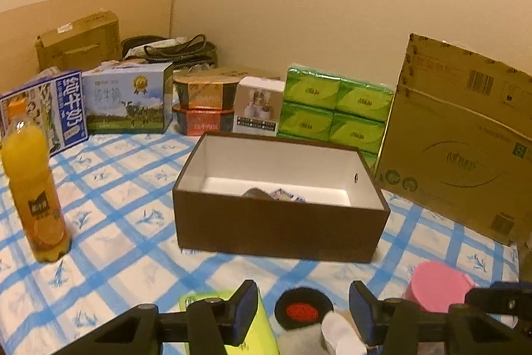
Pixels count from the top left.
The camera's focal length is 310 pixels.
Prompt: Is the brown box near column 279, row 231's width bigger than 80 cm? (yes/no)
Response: no

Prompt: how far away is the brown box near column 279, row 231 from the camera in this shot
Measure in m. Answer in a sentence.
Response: The camera is separated from the brown box near column 279, row 231 by 0.480 m.

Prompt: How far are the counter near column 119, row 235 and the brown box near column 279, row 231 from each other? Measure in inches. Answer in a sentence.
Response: As the crow flies, the counter near column 119, row 235 to the brown box near column 279, row 231 is 11.6 in.

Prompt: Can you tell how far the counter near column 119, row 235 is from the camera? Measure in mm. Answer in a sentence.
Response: Along the camera's viewing axis, the counter near column 119, row 235 is 483 mm out.

